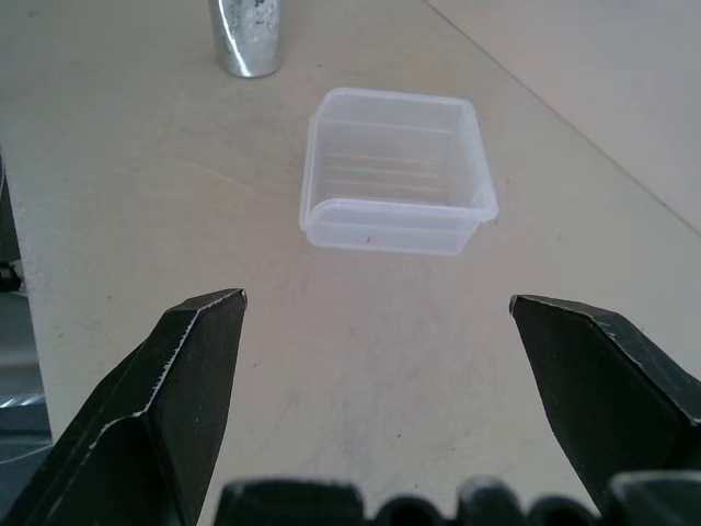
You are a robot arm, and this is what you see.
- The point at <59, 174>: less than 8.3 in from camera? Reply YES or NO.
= NO
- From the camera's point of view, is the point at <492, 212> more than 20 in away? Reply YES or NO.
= NO
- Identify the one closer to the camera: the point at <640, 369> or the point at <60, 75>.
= point at <640, 369>
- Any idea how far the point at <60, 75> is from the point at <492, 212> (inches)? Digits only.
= 13.5
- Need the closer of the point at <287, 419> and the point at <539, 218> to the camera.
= point at <287, 419>
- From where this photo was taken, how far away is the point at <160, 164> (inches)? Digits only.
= 11.6
